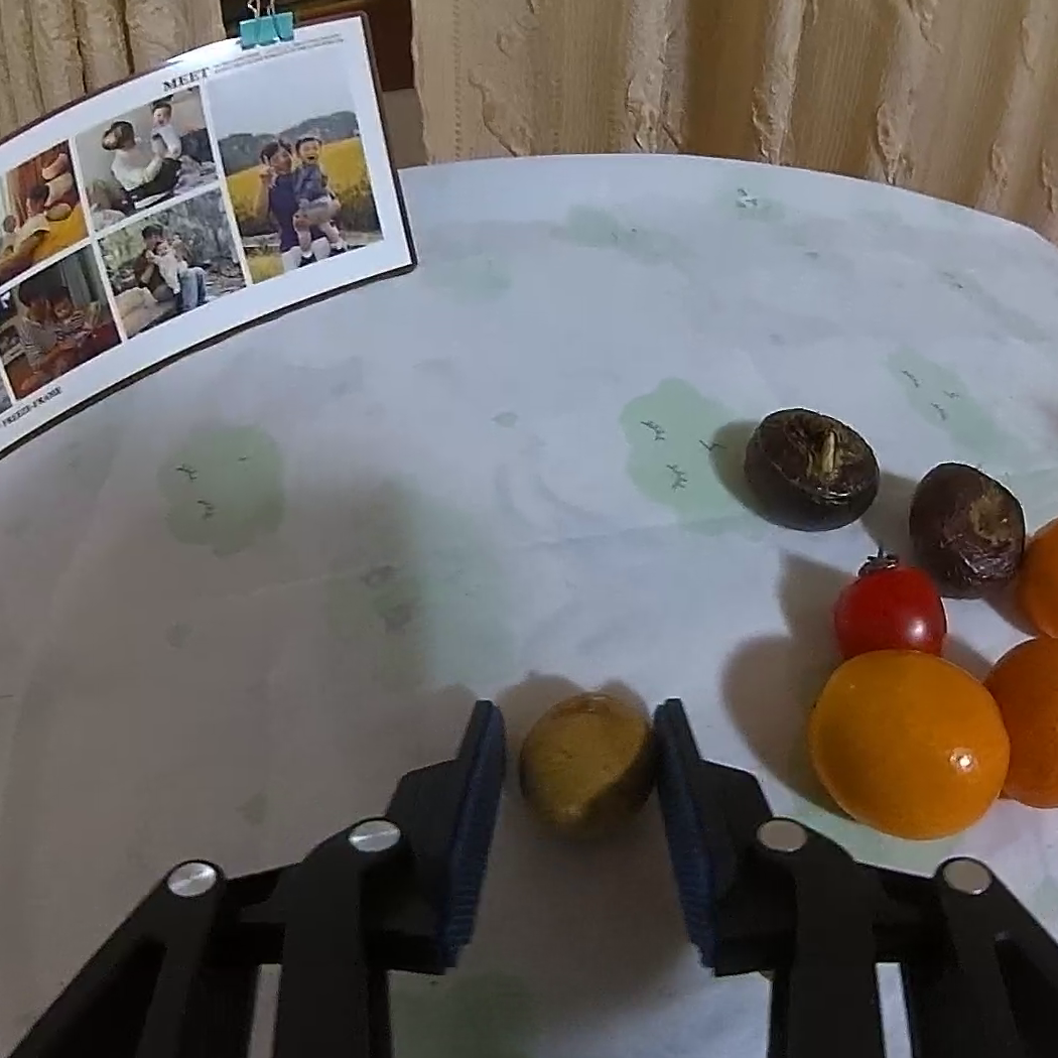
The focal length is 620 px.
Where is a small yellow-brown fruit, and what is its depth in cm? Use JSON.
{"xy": [584, 777], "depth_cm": 10.7}
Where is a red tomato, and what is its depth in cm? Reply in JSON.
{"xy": [889, 611], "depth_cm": 12.7}
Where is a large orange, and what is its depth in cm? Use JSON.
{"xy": [909, 744], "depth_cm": 9.8}
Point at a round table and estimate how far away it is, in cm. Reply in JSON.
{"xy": [483, 318], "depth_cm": 24.3}
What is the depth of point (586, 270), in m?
0.27
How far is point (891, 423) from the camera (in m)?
0.20
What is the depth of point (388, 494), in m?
0.18
